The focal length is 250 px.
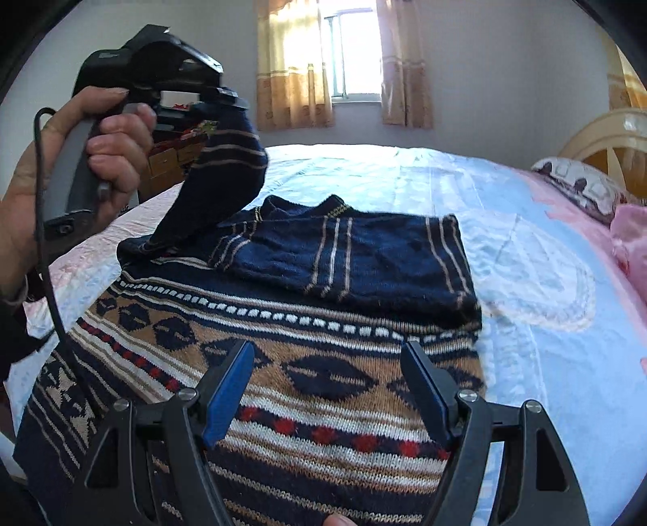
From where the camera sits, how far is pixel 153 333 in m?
0.20

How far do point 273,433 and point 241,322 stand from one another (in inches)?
4.46

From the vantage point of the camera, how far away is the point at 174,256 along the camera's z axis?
32.1 cm

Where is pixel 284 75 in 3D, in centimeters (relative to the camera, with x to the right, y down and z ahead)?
(-37.3, -181.2, 164.0)

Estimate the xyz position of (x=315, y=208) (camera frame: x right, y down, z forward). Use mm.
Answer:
(-16, -107, 372)

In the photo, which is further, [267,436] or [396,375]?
[396,375]

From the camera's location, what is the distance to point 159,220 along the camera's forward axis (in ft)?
1.68

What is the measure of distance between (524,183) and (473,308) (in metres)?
0.80

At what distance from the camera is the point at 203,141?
71.03 inches

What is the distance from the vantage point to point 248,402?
5.84 inches

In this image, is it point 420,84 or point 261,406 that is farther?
point 420,84

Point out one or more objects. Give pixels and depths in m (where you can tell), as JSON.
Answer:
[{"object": "patterned pillow", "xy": [578, 182]}, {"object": "small navy knit sweater", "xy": [307, 364], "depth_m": 0.174}, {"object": "sleeve", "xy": [218, 182], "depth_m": 0.252}]

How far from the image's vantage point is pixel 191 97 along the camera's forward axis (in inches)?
75.25

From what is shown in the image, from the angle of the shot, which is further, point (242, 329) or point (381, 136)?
point (381, 136)

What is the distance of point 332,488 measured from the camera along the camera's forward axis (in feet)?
0.32

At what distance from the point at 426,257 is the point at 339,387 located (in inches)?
6.77

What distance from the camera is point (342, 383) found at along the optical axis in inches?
6.22

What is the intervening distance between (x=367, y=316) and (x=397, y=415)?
0.10 m
